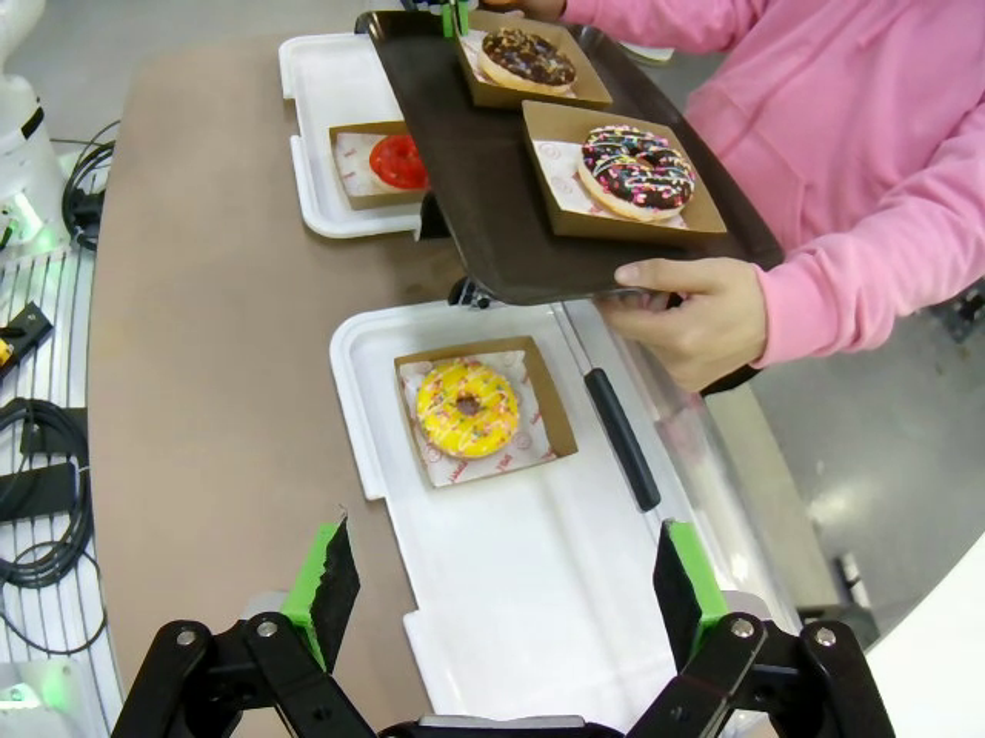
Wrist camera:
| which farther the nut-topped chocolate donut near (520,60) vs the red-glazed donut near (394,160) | red-glazed donut |
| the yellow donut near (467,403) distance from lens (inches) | 20 |
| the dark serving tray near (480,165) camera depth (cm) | 40 |
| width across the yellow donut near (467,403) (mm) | 92 |
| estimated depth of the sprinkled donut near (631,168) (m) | 0.39 |
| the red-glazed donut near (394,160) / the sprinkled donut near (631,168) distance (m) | 0.35 |
